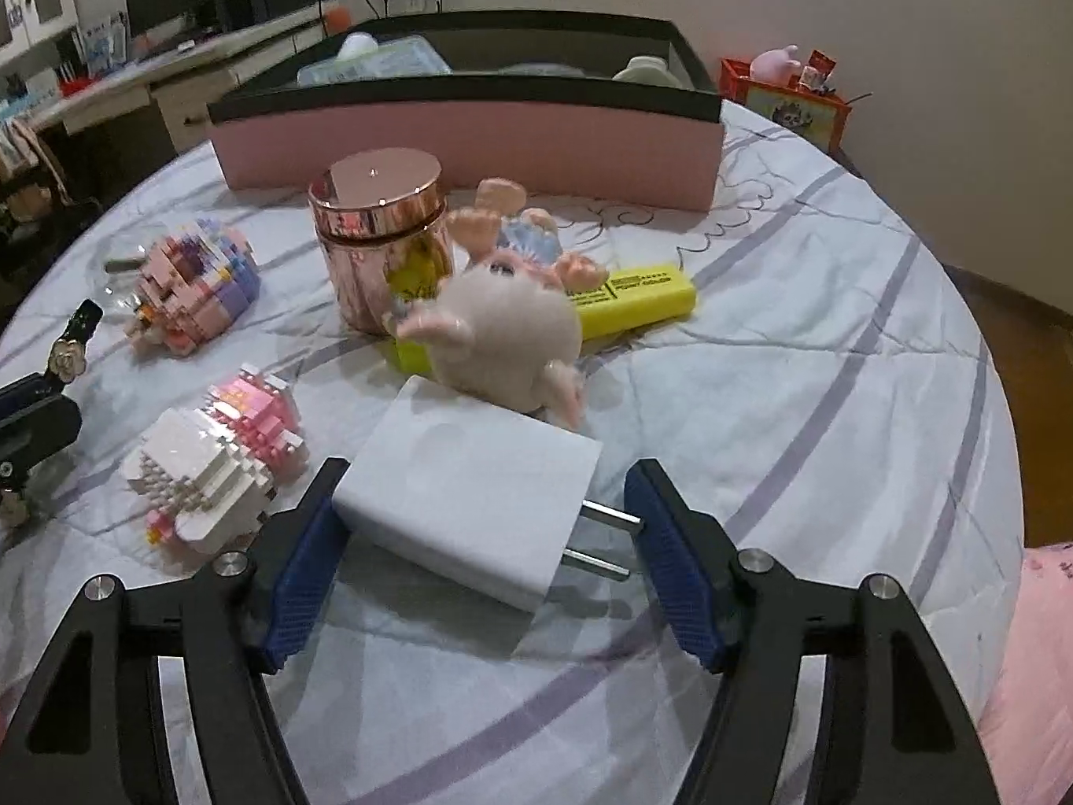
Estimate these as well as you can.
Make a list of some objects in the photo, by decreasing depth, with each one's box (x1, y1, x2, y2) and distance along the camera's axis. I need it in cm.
red box: [720, 58, 852, 156], 89.6 cm
pig figurine: [749, 45, 803, 87], 88.5 cm
pink black box: [209, 11, 724, 211], 19.3 cm
purple pink block toy: [127, 219, 260, 356], 16.2 cm
yellow highlighter: [570, 264, 697, 339], 15.1 cm
rose gold jar: [308, 148, 453, 334], 13.7 cm
pig figurine: [446, 178, 607, 293], 12.8 cm
pig figurine: [393, 253, 584, 427], 10.2 cm

